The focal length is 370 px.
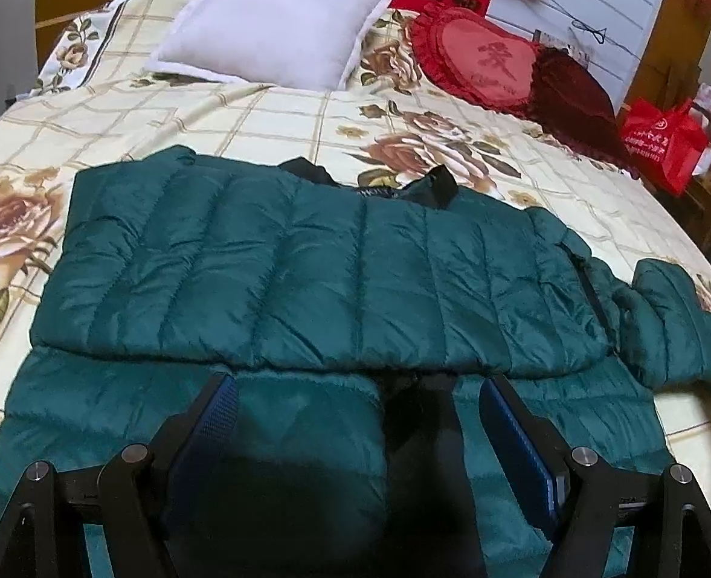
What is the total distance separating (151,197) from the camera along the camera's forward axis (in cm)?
22.9

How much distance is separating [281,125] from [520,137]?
1.565ft

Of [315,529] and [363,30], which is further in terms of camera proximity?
[363,30]

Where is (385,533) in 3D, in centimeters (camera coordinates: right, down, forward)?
(1.3, 10.9, 14.0)

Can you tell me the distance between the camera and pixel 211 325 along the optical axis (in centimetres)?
17.5

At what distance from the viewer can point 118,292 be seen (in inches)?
7.02

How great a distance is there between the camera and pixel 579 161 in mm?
672

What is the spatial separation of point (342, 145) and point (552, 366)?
0.361 m

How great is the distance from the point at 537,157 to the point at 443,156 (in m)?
0.231

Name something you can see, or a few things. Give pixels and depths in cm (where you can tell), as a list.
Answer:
- floral bed cover (31, 135)
- dark green quilted puffer jacket (315, 268): 21.4 cm
- sleeve (690, 328)
- red heart cushion (484, 57): 85.7 cm
- white pillow (273, 26): 56.4 cm
- dark red cushion (575, 93): 93.7 cm

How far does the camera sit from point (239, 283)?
0.643 ft

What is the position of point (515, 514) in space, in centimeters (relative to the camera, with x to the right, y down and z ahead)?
(8.1, 11.4, 15.1)

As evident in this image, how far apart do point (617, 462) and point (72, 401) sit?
324 mm

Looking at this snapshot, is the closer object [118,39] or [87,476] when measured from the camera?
[87,476]

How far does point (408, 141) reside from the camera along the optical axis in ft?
1.637

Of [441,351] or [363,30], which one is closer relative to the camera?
[441,351]

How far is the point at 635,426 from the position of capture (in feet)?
0.662

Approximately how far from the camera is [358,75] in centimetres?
77.5
